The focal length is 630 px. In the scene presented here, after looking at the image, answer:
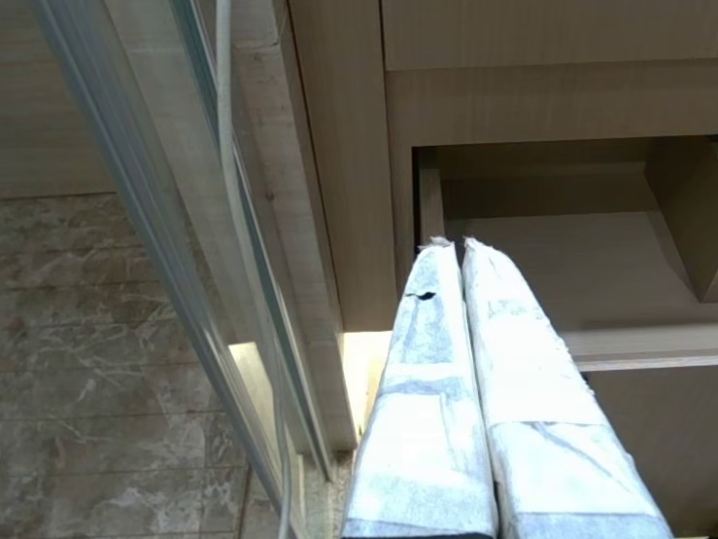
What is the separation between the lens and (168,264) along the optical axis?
281 mm

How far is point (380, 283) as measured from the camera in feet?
2.00

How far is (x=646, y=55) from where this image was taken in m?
0.44

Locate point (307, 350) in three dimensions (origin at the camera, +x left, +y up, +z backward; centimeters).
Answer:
(4.8, -7.8, -59.6)

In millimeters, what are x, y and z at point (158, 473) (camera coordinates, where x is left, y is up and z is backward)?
(238, -244, -753)

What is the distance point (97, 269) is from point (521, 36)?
78.0 cm

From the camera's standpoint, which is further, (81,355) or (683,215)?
(81,355)

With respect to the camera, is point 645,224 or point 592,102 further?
point 645,224

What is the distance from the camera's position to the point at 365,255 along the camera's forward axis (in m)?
0.58

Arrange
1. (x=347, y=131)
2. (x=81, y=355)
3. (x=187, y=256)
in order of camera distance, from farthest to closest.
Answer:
(x=81, y=355) → (x=347, y=131) → (x=187, y=256)

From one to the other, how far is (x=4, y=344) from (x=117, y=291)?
16.4 cm

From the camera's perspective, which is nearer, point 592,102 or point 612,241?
point 592,102

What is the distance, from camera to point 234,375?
357mm

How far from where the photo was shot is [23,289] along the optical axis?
0.98 meters

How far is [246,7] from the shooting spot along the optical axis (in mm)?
370

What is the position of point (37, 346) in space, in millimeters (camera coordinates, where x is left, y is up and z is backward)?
(448, -109, -898)

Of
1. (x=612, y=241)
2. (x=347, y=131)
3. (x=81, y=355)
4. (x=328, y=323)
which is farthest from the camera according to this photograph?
(x=81, y=355)

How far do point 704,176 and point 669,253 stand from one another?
10.2 cm

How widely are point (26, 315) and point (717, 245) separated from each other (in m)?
0.91

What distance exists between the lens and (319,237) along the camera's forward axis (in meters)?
0.51

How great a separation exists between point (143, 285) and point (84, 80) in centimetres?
78.4

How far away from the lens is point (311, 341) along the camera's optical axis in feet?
1.92

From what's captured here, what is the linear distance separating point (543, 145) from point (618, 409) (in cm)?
41.6
